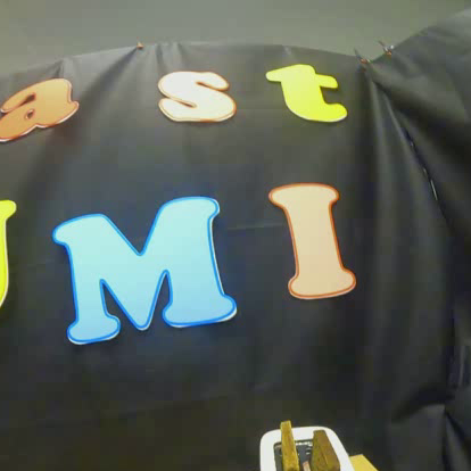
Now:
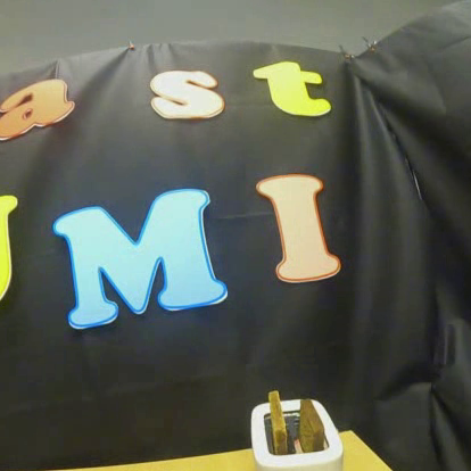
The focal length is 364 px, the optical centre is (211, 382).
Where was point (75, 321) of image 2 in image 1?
[75, 335]
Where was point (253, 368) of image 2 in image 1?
[261, 388]
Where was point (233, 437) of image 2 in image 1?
[239, 462]
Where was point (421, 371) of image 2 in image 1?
[435, 392]
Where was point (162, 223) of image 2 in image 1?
[168, 233]
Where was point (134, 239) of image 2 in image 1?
[139, 249]
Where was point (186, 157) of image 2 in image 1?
[194, 163]
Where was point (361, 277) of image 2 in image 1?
[375, 293]
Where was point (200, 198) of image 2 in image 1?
[209, 207]
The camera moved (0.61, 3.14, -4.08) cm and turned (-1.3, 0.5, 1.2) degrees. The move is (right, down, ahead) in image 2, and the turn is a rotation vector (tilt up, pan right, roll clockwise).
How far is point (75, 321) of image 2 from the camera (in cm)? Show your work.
Match in image 1: (75, 335)
Lens distortion: too large to triangulate
Depth ≈ 75.4 cm
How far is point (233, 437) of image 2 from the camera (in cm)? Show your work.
Match in image 1: (239, 462)
Lens distortion: too large to triangulate
Depth ≈ 86.7 cm
